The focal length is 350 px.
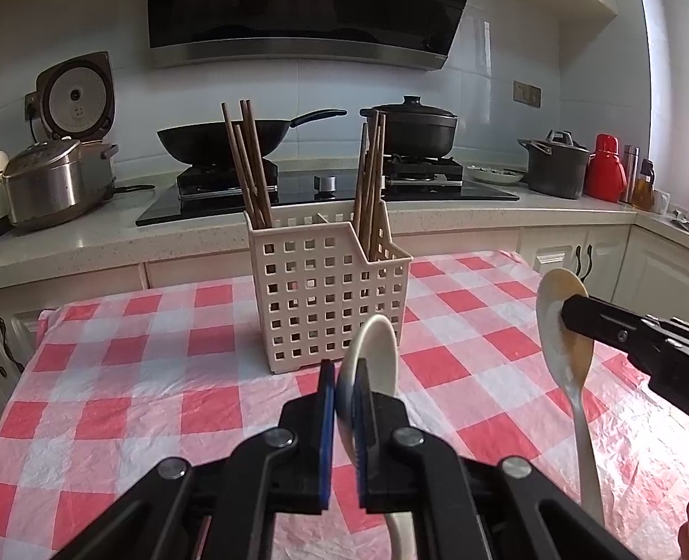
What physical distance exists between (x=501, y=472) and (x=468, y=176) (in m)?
1.081

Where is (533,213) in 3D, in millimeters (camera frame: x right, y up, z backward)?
(411, 146, -664)

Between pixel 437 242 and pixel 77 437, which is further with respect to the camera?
pixel 437 242

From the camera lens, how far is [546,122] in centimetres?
128.2

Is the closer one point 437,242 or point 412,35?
point 437,242

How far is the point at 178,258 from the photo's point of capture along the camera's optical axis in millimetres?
491

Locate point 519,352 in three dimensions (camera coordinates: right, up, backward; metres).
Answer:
(0.204, -0.084, -0.363)

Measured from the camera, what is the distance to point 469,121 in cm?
118.2

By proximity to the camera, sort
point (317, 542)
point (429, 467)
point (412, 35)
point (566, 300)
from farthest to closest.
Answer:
1. point (412, 35)
2. point (317, 542)
3. point (566, 300)
4. point (429, 467)

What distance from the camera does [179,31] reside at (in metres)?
0.668

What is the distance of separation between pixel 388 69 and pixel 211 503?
4.049 ft

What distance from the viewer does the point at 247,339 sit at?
38.8cm

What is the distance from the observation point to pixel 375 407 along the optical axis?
9.4 centimetres

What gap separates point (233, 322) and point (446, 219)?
40.0cm

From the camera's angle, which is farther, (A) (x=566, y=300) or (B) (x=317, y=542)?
(B) (x=317, y=542)

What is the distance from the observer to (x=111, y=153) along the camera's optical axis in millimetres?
701

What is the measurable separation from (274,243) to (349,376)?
185mm

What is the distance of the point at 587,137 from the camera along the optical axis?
1167 millimetres

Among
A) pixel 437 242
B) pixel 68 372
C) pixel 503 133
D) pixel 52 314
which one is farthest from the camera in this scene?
pixel 503 133

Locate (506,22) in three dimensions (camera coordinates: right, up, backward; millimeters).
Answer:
(680, 1087, -1037)

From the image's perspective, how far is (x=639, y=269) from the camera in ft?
2.852

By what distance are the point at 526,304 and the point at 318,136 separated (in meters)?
0.842

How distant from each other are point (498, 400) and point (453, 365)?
0.066m
